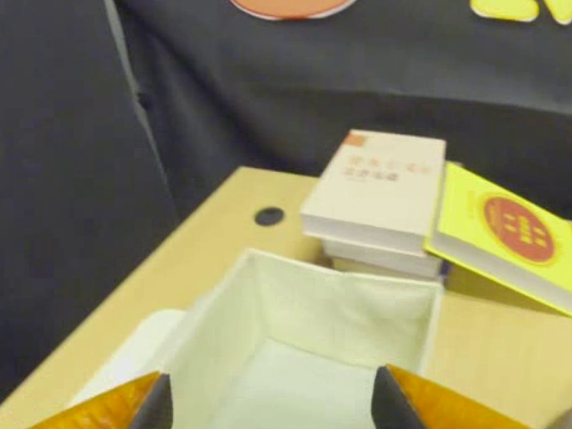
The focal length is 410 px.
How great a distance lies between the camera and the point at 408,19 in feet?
2.05

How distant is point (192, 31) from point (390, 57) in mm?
417

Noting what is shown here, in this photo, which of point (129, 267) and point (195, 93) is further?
point (129, 267)

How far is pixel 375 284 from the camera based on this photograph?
0.34m

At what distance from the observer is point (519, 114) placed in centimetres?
62.8

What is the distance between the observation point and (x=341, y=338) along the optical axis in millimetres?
413

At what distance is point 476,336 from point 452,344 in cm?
3.5

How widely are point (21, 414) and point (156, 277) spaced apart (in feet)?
1.07

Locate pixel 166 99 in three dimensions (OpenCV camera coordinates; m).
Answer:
(-0.279, -0.312, 0.907)

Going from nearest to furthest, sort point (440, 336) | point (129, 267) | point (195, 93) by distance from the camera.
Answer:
point (440, 336) < point (195, 93) < point (129, 267)

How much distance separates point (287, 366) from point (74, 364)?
30.4 cm

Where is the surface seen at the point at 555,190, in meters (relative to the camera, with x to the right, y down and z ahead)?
(0.514, -0.057, 0.665)

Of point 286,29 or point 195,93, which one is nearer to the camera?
point 286,29

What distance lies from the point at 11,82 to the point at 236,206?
53.7 centimetres

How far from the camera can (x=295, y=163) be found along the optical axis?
861 millimetres

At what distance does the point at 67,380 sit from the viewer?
1.526 feet

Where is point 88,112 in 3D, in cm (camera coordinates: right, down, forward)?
(-41.9, -25.4, 78.3)

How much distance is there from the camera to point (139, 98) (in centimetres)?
93.3

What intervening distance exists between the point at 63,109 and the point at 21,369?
27.96 inches

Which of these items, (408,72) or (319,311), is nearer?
(319,311)

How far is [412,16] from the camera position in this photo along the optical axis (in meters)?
0.62

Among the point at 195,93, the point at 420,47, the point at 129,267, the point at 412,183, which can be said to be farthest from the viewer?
the point at 129,267

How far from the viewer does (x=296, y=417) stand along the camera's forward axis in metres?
0.40
